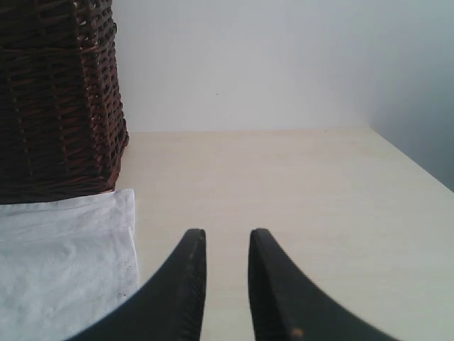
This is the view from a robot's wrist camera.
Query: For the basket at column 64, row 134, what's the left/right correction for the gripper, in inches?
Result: Left: 8 in
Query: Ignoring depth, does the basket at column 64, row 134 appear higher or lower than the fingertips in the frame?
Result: Higher
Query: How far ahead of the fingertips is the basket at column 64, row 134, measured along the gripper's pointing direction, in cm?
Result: Roughly 34 cm
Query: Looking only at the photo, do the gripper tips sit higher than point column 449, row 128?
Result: No
